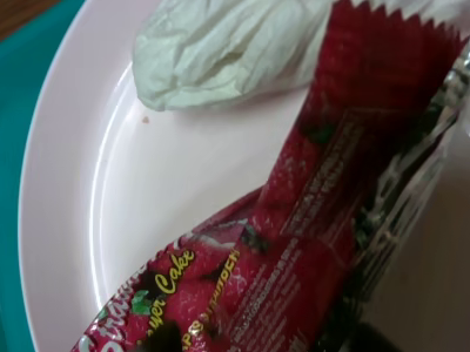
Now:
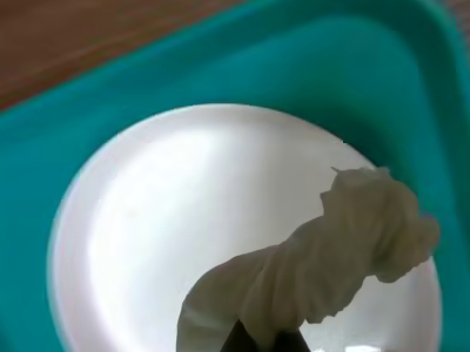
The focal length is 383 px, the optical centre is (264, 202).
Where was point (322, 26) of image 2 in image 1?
out of view
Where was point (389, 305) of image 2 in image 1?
out of view
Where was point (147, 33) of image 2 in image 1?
out of view
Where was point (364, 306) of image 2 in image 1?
out of view
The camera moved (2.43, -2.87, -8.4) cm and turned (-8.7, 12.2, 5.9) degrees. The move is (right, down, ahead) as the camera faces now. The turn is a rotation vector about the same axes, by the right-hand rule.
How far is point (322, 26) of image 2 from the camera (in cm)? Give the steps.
Match in image 1: out of view, so can't triangulate
Estimated depth: about 16.0 cm
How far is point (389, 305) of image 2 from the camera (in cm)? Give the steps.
Match in image 1: out of view, so can't triangulate
Estimated depth: about 16.9 cm
